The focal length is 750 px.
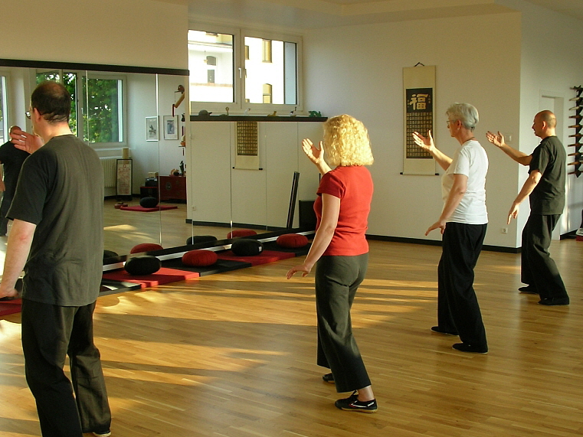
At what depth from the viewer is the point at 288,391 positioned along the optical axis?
3.97m

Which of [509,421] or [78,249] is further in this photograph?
[509,421]

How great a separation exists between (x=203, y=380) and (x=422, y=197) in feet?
18.9

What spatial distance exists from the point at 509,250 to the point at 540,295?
2.91 meters

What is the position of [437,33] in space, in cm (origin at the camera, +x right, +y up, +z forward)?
(178, 226, 912)

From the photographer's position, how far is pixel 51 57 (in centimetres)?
653

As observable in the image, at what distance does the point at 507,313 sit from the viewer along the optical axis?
5.68 m

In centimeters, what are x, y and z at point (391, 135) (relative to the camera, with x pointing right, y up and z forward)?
(129, 108, 962)

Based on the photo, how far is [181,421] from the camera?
3.56m

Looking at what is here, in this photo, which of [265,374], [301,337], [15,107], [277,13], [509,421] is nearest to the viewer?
[509,421]

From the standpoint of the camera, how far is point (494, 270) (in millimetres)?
7552

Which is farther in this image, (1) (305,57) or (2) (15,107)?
(1) (305,57)

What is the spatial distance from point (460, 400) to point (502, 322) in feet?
5.73

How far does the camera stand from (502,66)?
8.69 m

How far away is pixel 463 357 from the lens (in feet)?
14.9

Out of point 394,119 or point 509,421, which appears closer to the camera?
point 509,421

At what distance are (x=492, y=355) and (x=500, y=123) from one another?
477 centimetres

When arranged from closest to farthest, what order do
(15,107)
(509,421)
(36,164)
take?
(36,164) < (509,421) < (15,107)

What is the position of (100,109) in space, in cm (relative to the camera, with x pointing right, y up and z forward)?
(-174, 99, 684)

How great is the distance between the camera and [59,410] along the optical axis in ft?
9.31

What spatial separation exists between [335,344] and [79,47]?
4.39 m

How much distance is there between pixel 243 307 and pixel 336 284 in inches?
99.8

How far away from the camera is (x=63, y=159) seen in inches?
109
